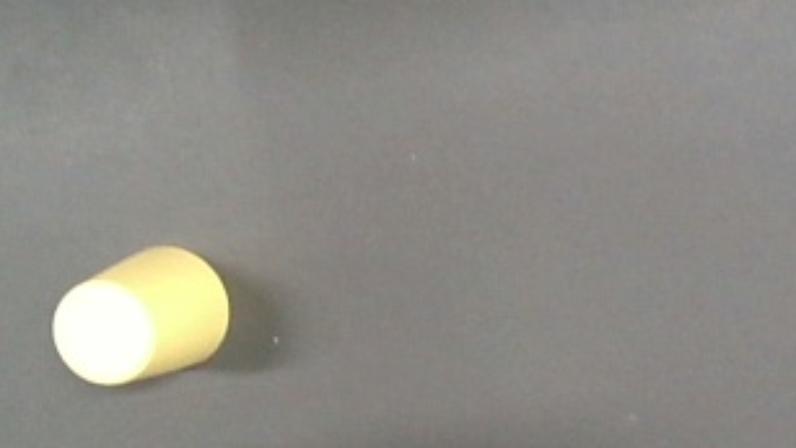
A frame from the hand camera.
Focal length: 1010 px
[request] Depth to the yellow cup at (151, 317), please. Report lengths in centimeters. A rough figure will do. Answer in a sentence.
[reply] Measured from the camera, the yellow cup at (151, 317) is 54 centimeters away.
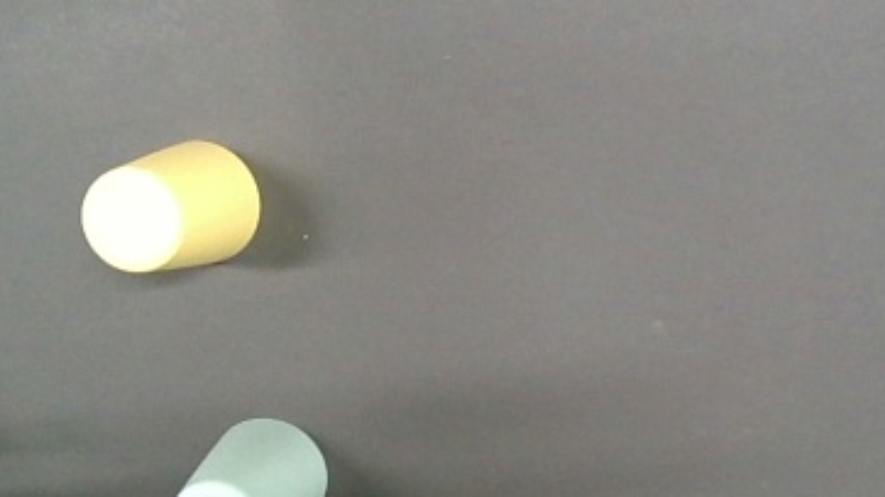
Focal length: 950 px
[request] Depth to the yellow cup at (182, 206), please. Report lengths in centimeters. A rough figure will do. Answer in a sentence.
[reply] Measured from the camera, the yellow cup at (182, 206) is 51 centimeters away.
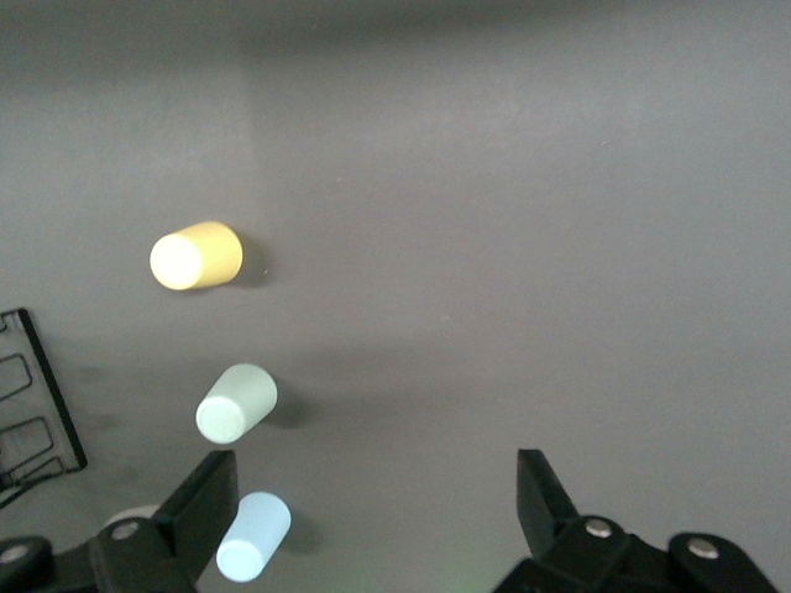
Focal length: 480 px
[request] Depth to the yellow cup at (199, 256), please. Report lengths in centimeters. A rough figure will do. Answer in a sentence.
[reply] Measured from the camera, the yellow cup at (199, 256) is 50 centimeters away.
